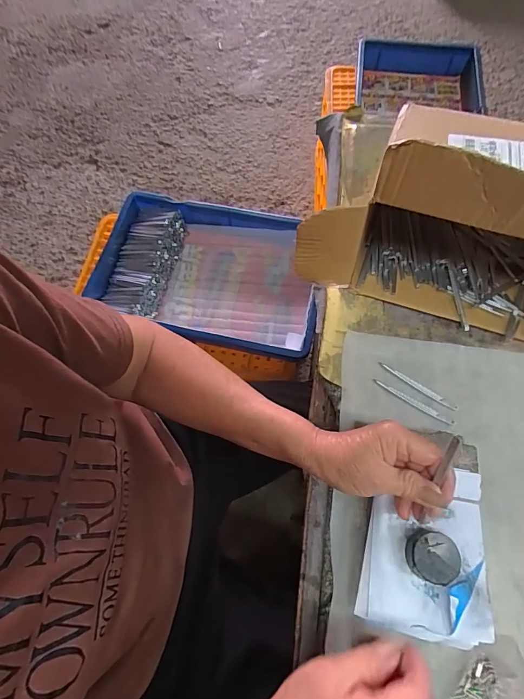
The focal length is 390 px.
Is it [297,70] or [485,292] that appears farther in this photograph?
[297,70]

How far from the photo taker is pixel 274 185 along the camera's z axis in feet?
3.885

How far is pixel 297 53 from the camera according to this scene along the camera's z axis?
4.357 ft

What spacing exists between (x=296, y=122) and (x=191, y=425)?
1221 millimetres

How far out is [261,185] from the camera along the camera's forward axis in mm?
1183

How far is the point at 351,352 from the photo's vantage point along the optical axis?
1.475 feet

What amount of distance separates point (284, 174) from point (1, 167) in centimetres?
84.1

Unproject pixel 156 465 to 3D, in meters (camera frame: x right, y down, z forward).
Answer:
(-0.107, 0.118, 0.399)

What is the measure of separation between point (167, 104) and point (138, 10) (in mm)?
414

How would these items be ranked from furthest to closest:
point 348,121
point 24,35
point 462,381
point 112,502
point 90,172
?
point 24,35 → point 90,172 → point 348,121 → point 462,381 → point 112,502

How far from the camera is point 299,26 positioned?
1.369 m

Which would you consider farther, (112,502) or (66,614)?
(112,502)

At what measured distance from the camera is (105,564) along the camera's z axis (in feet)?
0.926

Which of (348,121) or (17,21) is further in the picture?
(17,21)

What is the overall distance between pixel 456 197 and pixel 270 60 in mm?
1325

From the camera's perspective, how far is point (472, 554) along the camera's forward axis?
33.5 cm

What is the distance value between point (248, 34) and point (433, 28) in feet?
2.145

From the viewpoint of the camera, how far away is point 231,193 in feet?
3.885

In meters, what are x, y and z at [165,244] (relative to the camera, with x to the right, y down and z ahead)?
(-0.183, -0.200, 0.744)

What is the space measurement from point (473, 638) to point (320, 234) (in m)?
0.365

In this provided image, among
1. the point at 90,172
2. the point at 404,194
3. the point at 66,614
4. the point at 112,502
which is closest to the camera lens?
the point at 66,614

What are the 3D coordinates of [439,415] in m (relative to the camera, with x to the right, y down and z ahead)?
(0.190, 0.071, 0.419)

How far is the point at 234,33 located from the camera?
4.420 feet
